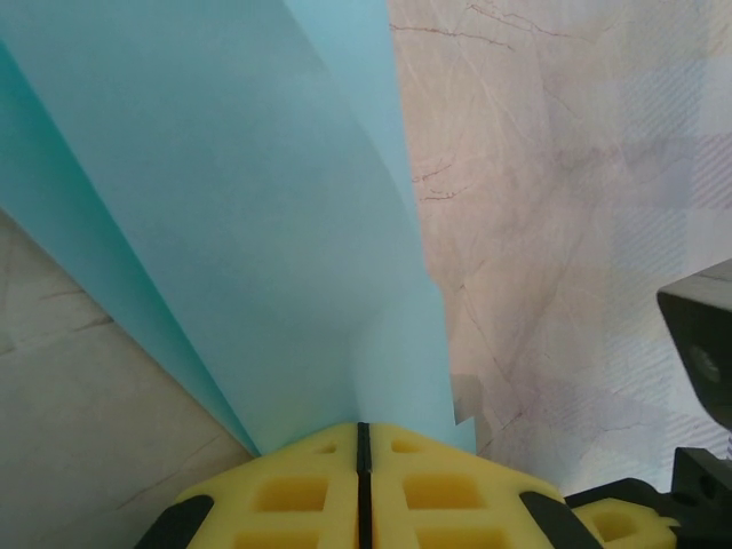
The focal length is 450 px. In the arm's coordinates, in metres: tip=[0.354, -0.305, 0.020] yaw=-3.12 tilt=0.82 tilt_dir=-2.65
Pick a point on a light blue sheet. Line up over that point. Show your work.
Light blue sheet: at (227, 142)
Spot straight below the gripper: (352, 440)
Offset right in the picture ≈ -0.029 m
Offset up in the picture ≈ 0.058 m
Picture right, in the arm's axes = (cos(yaw), sin(yaw)) = (cos(-3.12), sin(-3.12)) = (-1.000, -0.022)
Picture up, in the arm's axes = (-sin(yaw), cos(yaw)) = (0.022, -1.000)
Move = offset right · picture right + offset up · picture up = -0.029 · (-1.000, -0.022) + 0.058 · (0.022, -1.000) = (0.030, -0.057) m
Target = tip + move = (0.354, -0.305) + (0.030, -0.057) = (0.384, -0.362) m
Distance to move = √(0.030² + (-0.057)²) = 0.064 m
Lined up before moving (within 0.02 m)? 0.064 ≥ 0.02, so no
